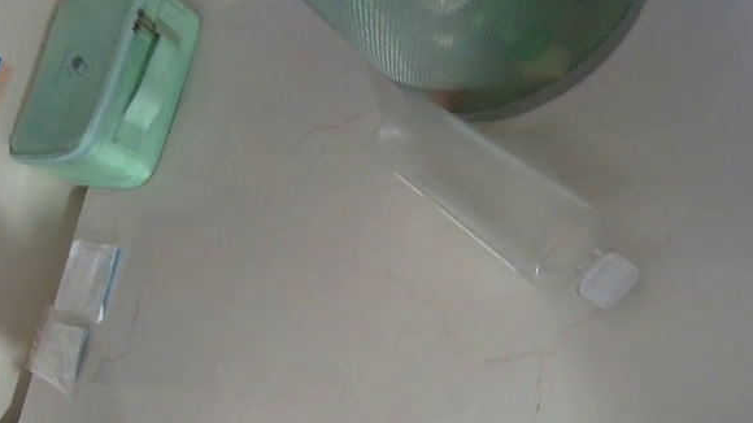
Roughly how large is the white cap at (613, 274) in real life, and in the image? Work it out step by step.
Actual size ~ 3.0 cm
Edges: (592, 302), (625, 259)
Apparent size = sqrt((625 - 592)**2 + (302 - 259)**2) = 54 px
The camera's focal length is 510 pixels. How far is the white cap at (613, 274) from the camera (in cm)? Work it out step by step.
Distance from the camera = focal length * actual size / apparent size = 510 * 3.0 / 54 = 28.3 cm
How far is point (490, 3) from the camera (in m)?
0.269
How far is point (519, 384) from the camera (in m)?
0.333
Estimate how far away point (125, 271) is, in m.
0.619
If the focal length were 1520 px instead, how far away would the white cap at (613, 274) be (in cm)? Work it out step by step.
Distance from the camera = focal length * actual size / apparent size = 1520 * 3.0 / 54 = 84.4 cm
